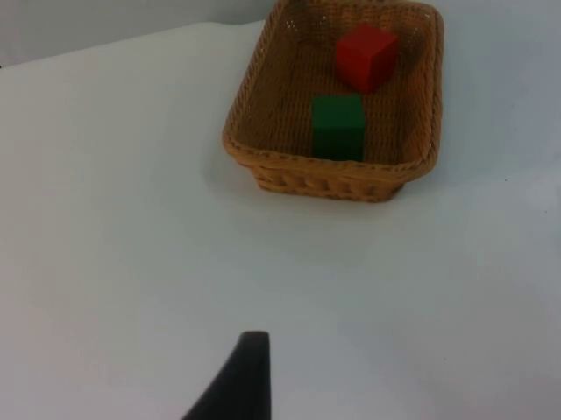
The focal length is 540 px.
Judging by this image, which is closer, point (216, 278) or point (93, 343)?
point (93, 343)

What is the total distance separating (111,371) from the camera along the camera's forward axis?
416mm

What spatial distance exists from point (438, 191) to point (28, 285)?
1.266 ft

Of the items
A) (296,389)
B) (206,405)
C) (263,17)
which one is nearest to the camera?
(206,405)

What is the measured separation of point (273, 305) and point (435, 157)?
188 millimetres

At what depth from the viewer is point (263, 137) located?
0.554m

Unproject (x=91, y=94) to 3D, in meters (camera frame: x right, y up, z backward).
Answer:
(-0.227, 0.149, -0.638)

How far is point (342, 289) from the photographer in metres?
0.459

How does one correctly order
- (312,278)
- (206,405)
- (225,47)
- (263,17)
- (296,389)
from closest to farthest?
(206,405), (296,389), (312,278), (225,47), (263,17)

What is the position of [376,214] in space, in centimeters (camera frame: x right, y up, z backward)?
(8.8, 0.5, -51.1)

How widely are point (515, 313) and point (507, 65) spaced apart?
35.2cm

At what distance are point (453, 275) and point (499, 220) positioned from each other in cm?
8.1

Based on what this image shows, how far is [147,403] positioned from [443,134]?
399 millimetres

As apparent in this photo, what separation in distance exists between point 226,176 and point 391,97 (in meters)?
0.210

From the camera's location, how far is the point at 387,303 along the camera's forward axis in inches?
17.67

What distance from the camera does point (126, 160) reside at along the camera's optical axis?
56.6 cm

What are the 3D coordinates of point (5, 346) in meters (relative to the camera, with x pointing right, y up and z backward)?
(-0.221, -0.101, -0.431)

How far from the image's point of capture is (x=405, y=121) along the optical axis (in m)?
0.565

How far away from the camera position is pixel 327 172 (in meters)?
0.459

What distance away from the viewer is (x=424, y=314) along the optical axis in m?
0.442

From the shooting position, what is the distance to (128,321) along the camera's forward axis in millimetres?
443

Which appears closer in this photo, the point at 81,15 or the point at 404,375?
the point at 404,375
